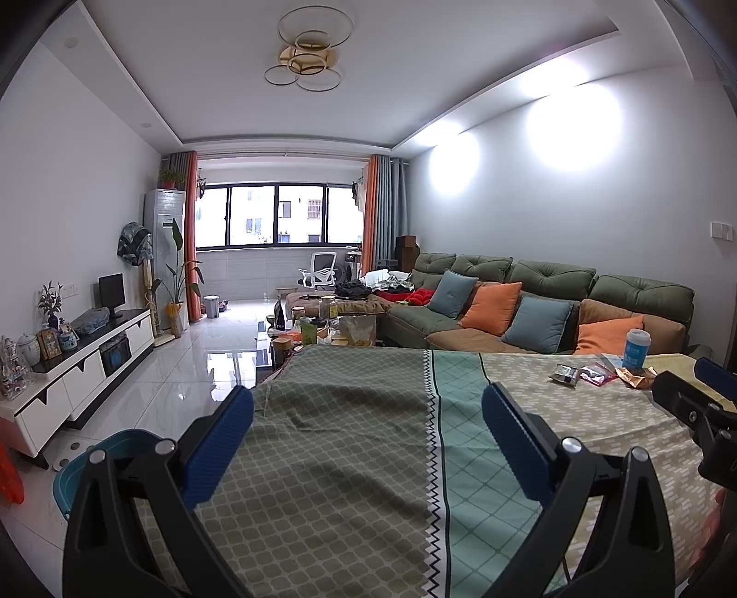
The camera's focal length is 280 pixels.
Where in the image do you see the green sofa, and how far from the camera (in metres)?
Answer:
(528, 289), 1.69 m
